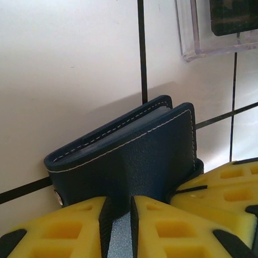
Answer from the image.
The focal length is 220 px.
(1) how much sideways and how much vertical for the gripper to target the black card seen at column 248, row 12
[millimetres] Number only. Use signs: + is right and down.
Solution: [69, -74]
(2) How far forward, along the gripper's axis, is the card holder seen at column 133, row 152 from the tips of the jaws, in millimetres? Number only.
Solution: 10
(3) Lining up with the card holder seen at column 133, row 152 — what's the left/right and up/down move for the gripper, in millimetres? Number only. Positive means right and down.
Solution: [6, -20]
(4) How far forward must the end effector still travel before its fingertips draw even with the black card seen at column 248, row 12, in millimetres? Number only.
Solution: 64
